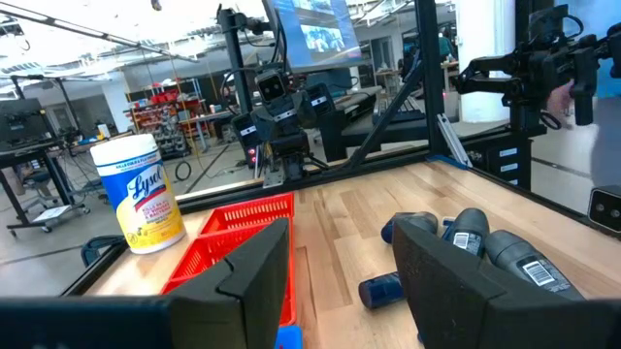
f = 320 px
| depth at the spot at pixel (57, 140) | 12 feet. |
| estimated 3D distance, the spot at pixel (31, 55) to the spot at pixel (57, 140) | 5 feet. |
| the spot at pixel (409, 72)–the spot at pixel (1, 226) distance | 16 feet. |
